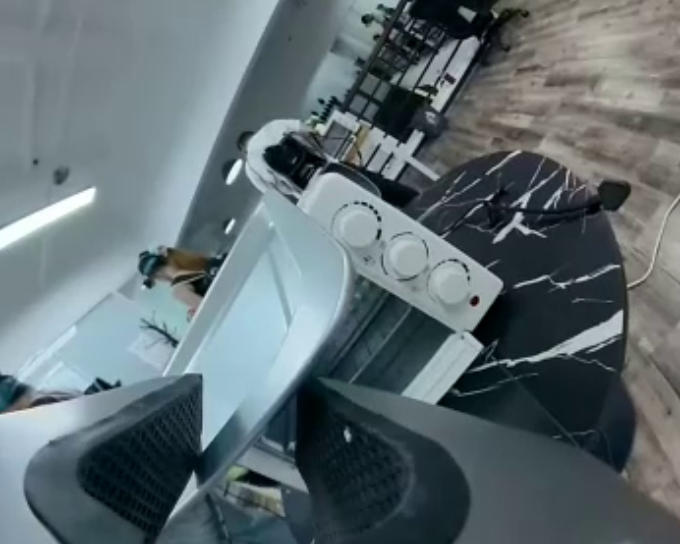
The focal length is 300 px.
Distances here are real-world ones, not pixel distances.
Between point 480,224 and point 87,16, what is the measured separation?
3.462m

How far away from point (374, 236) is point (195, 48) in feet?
11.998

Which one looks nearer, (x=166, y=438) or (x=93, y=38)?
(x=166, y=438)

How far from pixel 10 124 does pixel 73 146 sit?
87.5 centimetres

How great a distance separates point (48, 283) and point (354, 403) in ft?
13.844

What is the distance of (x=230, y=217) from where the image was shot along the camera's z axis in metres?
4.554

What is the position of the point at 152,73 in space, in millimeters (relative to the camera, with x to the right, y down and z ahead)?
(-2080, -2359, 2528)

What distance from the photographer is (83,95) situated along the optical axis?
200.3cm

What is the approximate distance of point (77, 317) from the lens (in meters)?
2.486

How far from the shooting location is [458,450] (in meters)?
0.070

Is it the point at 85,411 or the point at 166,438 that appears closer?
the point at 85,411

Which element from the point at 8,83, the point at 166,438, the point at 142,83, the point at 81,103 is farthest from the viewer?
the point at 142,83

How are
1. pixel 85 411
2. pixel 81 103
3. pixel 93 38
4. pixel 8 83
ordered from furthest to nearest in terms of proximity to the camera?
pixel 81 103
pixel 93 38
pixel 8 83
pixel 85 411

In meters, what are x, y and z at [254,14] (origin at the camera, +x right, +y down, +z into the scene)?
(-0.728, -2.722, 2.372)

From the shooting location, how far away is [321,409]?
9.7 centimetres

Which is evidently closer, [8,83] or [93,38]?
[8,83]

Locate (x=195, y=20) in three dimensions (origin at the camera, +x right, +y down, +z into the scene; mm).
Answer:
(-1448, -2861, 2363)

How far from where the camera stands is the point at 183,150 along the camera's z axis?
3.148 metres

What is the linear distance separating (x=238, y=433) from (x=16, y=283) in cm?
403.9

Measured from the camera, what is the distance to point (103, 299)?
2799 mm

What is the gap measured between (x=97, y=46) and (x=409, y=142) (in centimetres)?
352.3

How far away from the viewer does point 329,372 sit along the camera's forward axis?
60.9 centimetres

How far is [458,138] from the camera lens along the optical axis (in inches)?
95.47
